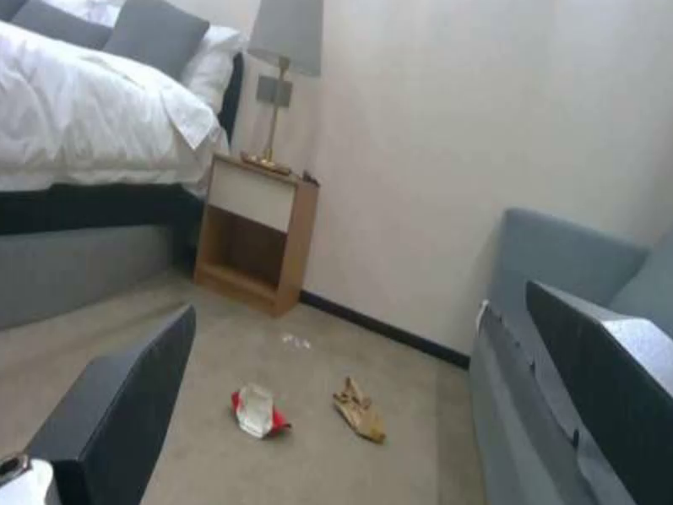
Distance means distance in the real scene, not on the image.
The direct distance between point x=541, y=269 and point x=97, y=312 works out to 5 ft.
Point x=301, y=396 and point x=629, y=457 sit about 4 ft from each other.
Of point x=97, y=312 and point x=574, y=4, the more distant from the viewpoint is point x=574, y=4.
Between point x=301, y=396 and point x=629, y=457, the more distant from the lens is point x=301, y=396.
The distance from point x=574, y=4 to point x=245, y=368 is 5 ft.
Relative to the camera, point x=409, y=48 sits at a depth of 6 ft.
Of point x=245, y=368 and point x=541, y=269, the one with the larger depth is point x=541, y=269.
